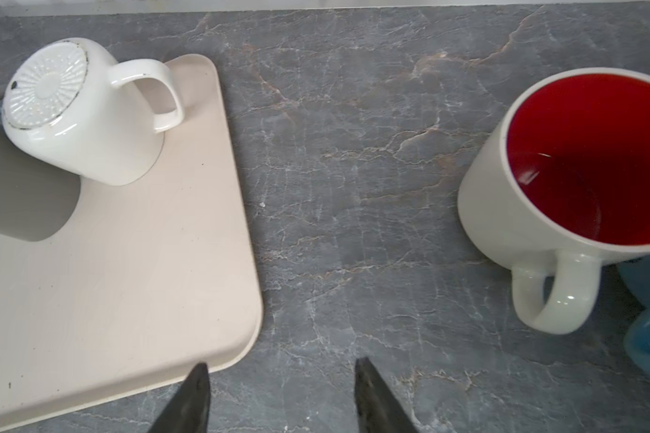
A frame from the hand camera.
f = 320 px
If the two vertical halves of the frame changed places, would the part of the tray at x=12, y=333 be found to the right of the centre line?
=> yes
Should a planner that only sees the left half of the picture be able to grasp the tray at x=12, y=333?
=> yes
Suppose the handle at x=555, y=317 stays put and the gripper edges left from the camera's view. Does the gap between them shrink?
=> no
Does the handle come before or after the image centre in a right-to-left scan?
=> before
